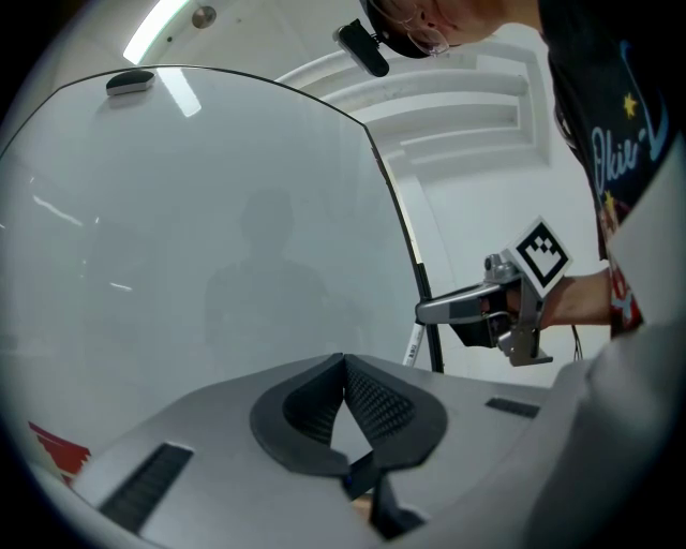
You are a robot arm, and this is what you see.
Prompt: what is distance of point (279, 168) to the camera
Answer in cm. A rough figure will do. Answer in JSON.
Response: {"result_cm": 22}

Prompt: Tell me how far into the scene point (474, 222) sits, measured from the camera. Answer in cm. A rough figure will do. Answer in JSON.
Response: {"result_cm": 60}

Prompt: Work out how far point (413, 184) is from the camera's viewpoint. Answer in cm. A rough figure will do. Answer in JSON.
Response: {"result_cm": 67}

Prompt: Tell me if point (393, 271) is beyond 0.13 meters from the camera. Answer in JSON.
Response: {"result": true}

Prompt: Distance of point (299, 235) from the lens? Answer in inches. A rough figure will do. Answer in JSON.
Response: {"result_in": 8}

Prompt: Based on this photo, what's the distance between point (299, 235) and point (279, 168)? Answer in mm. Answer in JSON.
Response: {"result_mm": 124}

